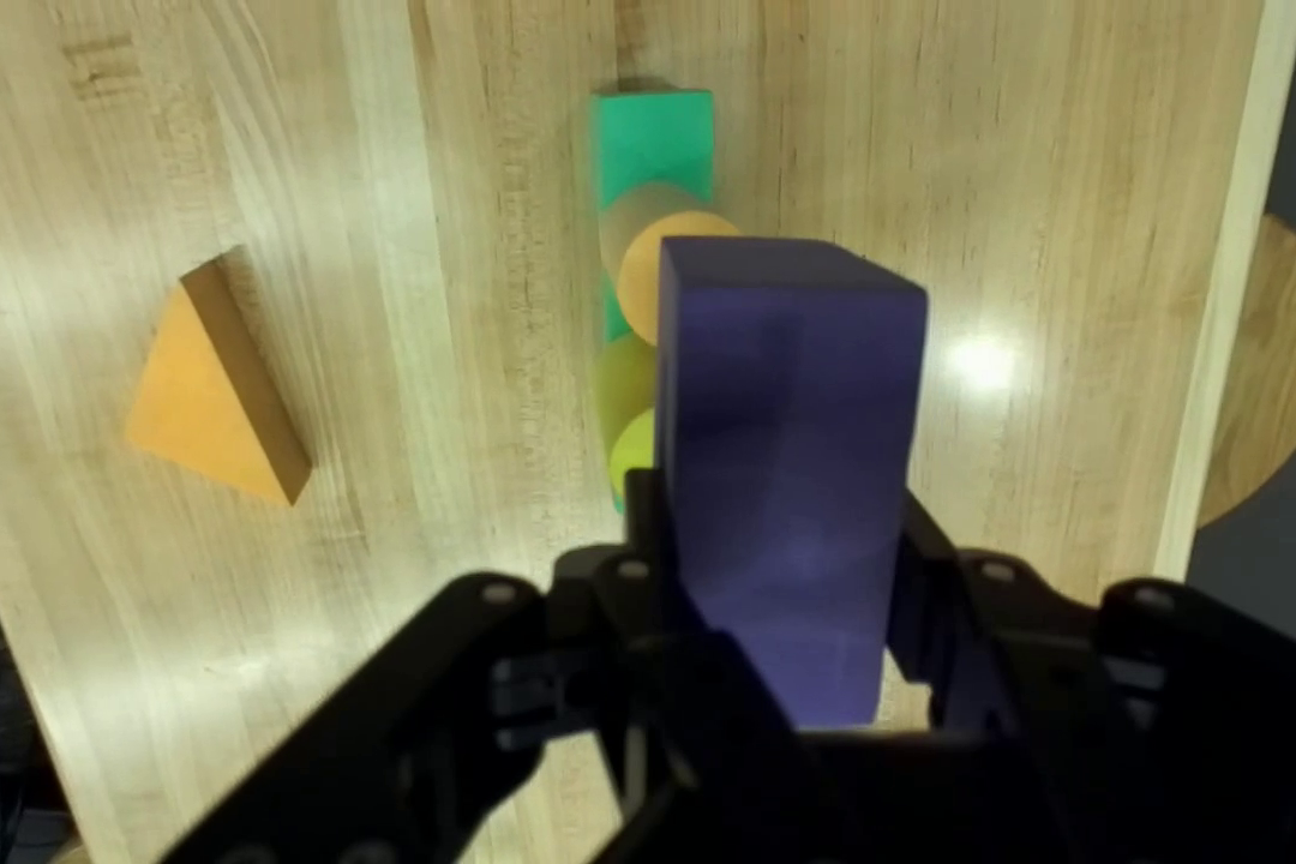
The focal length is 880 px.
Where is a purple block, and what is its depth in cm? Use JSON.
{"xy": [793, 479], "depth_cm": 14.2}
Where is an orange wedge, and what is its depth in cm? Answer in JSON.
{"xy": [207, 403], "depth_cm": 35.5}
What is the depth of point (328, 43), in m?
0.345
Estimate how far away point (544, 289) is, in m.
0.387
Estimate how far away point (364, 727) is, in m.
0.092
